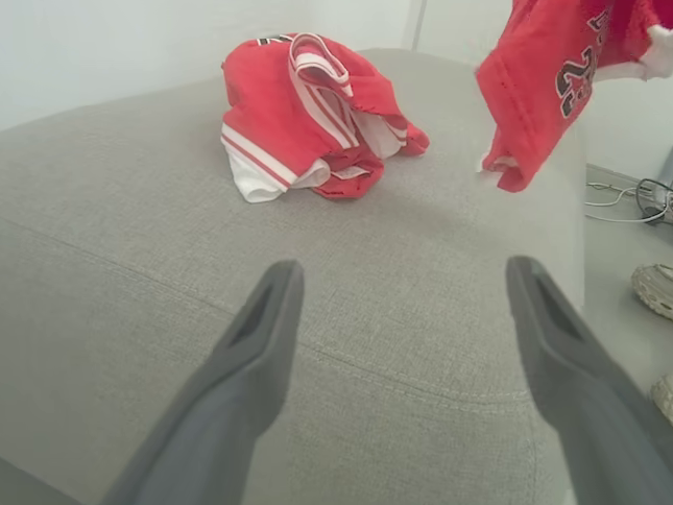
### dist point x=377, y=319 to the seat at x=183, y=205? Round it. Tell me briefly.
The distance is about 0.17 m.

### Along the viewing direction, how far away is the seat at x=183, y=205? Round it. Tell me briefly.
0.39 m, roughly.

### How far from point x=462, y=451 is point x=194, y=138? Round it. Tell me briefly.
Around 0.35 m, point to point.

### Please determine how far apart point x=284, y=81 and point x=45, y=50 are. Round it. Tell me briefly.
Looks like 0.38 m.

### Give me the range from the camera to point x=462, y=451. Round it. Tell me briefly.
0.29 m from the camera.

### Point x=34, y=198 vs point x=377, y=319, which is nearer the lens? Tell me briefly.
Point x=377, y=319 is the nearer one.

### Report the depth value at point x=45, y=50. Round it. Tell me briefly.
Point x=45, y=50 sits about 0.64 m away.

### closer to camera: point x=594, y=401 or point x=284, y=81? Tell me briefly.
Point x=594, y=401, it seems.

